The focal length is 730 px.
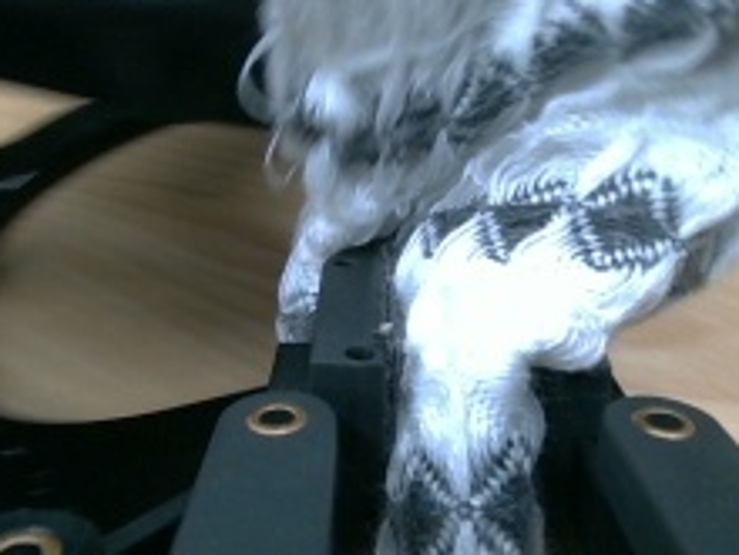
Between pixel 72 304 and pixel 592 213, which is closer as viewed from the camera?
pixel 592 213

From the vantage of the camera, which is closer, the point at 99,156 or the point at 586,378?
the point at 586,378

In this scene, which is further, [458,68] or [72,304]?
[72,304]

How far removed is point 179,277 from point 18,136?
183 mm

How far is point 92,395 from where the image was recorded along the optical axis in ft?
0.73

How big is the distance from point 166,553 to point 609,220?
2.19 inches

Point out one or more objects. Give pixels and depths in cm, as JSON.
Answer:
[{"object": "cloth", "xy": [599, 99], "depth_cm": 8.0}]

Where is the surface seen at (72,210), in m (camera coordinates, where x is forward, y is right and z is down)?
(0.310, -0.127, -0.029)

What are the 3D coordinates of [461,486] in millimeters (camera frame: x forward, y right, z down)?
(72, 9, 21)

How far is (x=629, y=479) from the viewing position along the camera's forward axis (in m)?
0.07

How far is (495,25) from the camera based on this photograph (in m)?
0.08

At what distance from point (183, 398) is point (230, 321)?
0.103 ft

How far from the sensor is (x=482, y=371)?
7.5 centimetres

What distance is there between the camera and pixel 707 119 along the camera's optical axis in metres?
0.08

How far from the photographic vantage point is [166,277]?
260 mm

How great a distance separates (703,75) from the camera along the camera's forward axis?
0.08 metres

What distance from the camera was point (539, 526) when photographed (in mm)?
78
